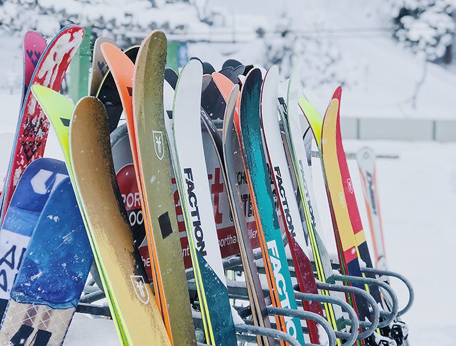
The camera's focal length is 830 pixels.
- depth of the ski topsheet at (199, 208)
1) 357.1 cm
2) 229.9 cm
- 2) 229.9 cm
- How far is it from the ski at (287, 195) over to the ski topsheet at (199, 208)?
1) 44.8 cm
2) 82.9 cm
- 1) 44.8 cm
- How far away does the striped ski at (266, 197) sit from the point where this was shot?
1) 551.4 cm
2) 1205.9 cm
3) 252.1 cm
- 3) 252.1 cm
